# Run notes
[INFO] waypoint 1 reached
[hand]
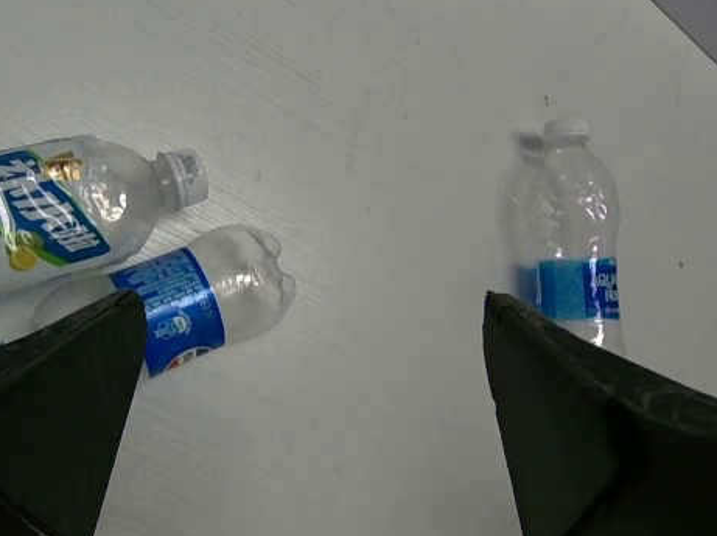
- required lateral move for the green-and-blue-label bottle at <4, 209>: left
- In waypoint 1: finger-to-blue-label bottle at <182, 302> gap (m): 0.160
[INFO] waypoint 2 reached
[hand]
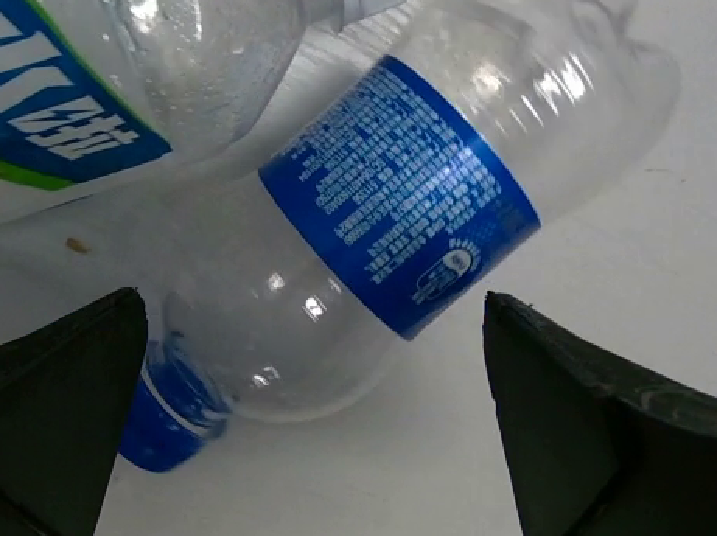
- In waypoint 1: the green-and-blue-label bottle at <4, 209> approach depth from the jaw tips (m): 0.089
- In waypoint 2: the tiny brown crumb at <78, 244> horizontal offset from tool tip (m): left by 0.068
